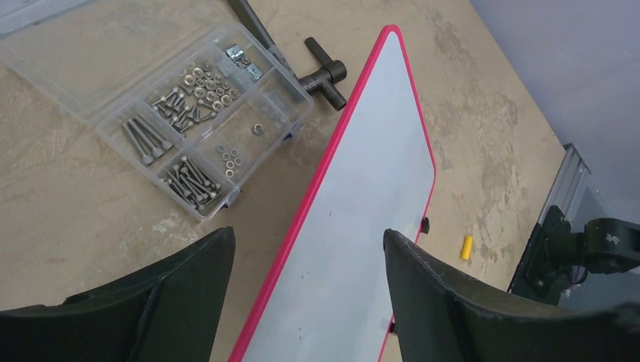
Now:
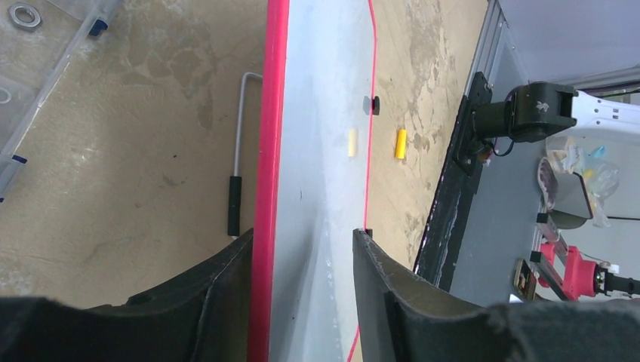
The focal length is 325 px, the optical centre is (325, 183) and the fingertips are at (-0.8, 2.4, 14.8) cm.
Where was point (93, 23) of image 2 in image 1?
[287, 134]
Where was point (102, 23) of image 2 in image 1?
[290, 134]
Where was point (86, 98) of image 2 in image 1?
[269, 170]
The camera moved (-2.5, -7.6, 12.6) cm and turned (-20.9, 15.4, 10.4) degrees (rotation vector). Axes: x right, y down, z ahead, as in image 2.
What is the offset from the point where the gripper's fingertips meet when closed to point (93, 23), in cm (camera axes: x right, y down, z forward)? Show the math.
Match in image 1: (287, 134)
Lens distortion: small
Corrected for the turn = (287, 134) rotated by (20.9, -15.4, -10.4) degrees = (158, 8)
Shift in x = 158 - 93 = 65 px
Pixels from centre = 158 - 325 = -167 px
Depth = (focal length · move right - pixels from centre · move ahead) / shift = (325 · (-2.5) - (-167) · 12.6) / 65 = (-812.5 - (-2104.2)) / 65 = 1291.7 / 65 = 19.9 cm
Right of the camera ≈ -14.4 cm
Down from the camera ≈ -9.9 cm
Offset = (right, down, depth) - fingertips = (-14.4, -9.9, 19.9) - (-0.8, 2.4, 14.8) = (-13.6, -12.3, 5.1) cm
Would the fingertips close on that exact spot? no
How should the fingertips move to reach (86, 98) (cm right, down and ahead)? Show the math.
Match in image 1: (269, 170)
Lens distortion: small
Corrected for the turn = (269, 170) rotated by (20.9, -15.4, -10.4) degrees = (149, 58)
Shift in x = 149 - 86 = 63 px
Pixels from centre = 149 - 325 = -176 px
Depth = (focal length · move right - pixels from centre · move ahead) / shift = (325 · (-2.5) - (-176) · 12.6) / 63 = (-812.5 - (-2217.6)) / 63 = 1405.1 / 63 = 22.3 cm
Right of the camera ≈ -16.6 cm
Down from the camera ≈ -6.0 cm
Offset = (right, down, depth) - fingertips = (-16.6, -6.0, 22.3) - (-0.8, 2.4, 14.8) = (-15.8, -8.4, 7.5) cm
Would the fingertips close on that exact spot? no
